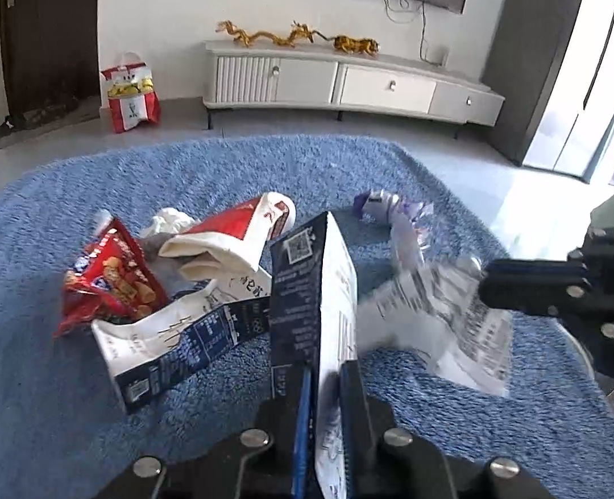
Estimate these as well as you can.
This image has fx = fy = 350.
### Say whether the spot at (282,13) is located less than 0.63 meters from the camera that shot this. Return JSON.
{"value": false}

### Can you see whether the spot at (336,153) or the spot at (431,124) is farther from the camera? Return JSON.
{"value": "spot at (431,124)"}

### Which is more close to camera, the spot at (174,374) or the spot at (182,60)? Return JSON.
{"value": "spot at (174,374)"}

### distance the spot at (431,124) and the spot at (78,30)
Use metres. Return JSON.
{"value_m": 2.46}

